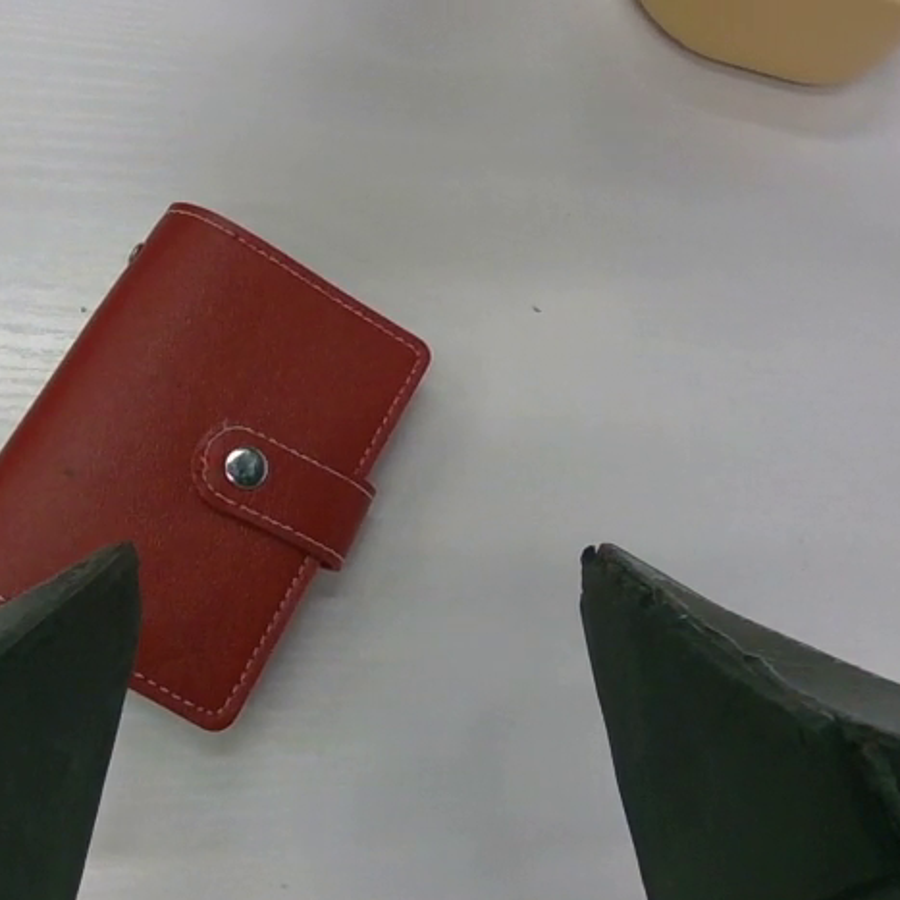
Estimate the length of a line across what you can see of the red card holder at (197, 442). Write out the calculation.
True size ≈ 7.9 cm
Edge pixels: (50, 379), (343, 564)
Size in pixels = √((343 − 50)² + (564 − 379)²) = 347 px
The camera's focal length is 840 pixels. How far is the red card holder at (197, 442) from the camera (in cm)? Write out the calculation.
Depth = focal length × true size ÷ size in pixels = 840 × 7.9 ÷ 347 = 19.1 cm
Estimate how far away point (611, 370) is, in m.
0.236
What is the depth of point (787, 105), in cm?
27.0
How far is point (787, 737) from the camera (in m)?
0.077
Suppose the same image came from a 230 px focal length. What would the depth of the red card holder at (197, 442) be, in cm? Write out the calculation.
Depth = focal length × true size ÷ size in pixels = 230 × 7.9 ÷ 347 = 5.2 cm
